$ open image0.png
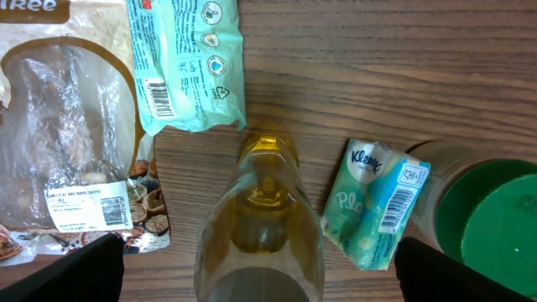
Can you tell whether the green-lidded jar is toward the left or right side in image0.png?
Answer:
Right
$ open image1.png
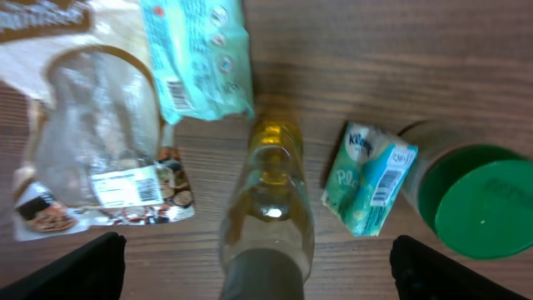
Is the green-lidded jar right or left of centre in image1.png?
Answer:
Right
